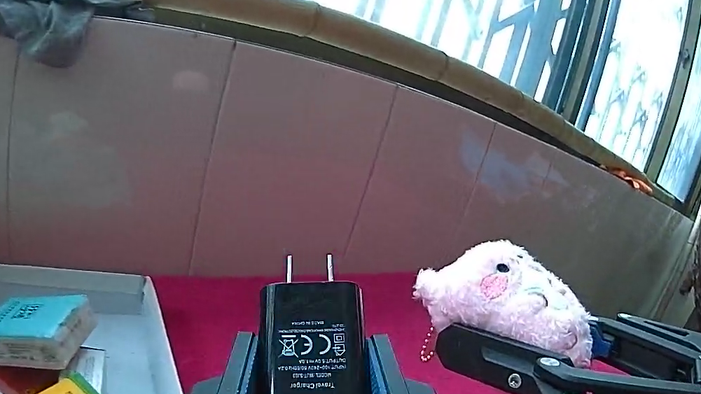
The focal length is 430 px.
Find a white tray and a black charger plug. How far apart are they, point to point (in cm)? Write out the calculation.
White tray: at (159, 341), depth ≈ 30.6 cm
Black charger plug: at (312, 358), depth ≈ 10.8 cm
Offset across the image ≈ 12.2 cm
Depth offset = 30.6 - 10.8 = 19.8 cm
Straight-line distance = √(offset across the image² + depth offset²) = √(12.2² + 19.8²) = 23.3 cm
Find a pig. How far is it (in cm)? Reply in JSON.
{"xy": [512, 302], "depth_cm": 14.5}
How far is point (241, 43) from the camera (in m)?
0.37
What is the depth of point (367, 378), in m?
0.11
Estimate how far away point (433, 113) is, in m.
0.51
